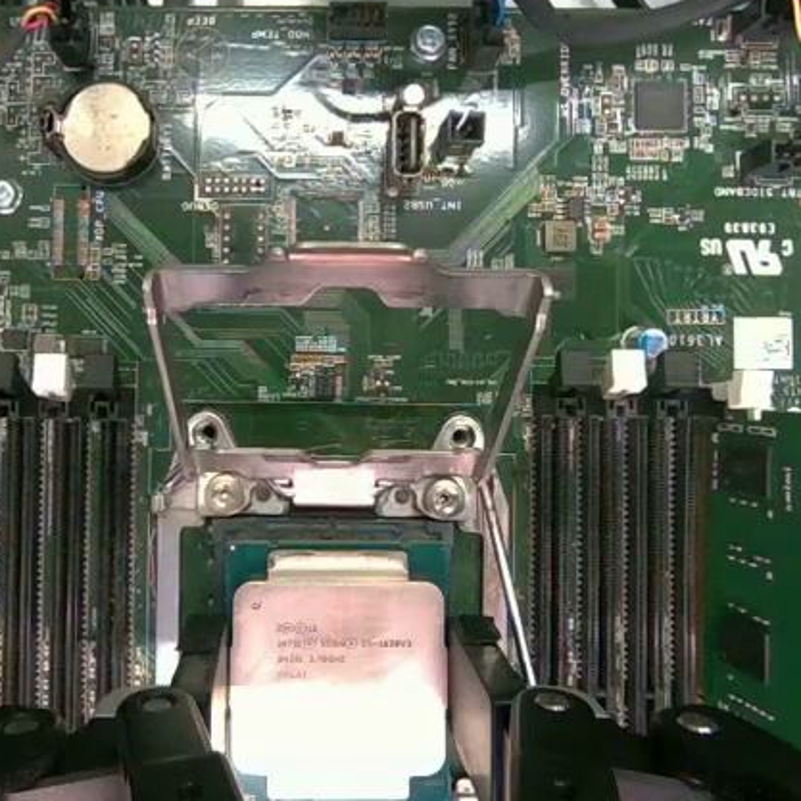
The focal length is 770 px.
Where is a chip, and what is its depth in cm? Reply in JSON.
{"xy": [661, 100], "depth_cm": 16.8}
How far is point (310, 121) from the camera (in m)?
0.170
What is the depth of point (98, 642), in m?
0.164
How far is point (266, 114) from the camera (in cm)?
17.0
